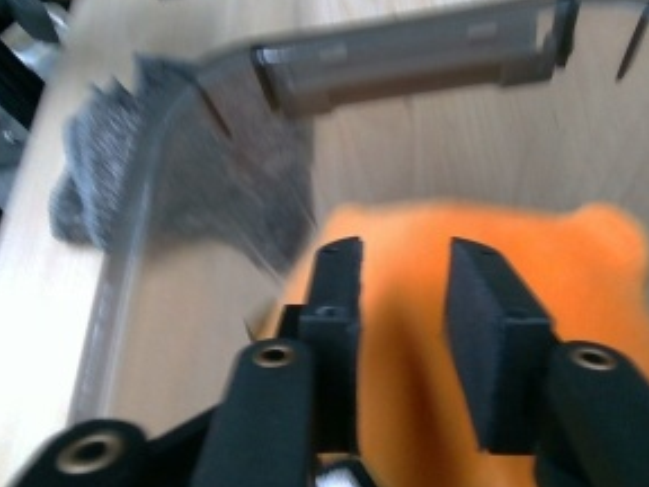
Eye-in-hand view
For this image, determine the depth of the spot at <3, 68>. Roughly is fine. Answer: Roughly 117cm from the viewpoint.
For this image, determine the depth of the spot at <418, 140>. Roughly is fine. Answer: Roughly 28cm from the viewpoint.
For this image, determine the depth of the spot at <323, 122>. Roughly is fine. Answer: Roughly 30cm from the viewpoint.
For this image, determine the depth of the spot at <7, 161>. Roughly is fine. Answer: Roughly 135cm from the viewpoint.
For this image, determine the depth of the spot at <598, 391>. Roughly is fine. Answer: Roughly 6cm from the viewpoint.
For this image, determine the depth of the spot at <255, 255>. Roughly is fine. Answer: Roughly 26cm from the viewpoint.
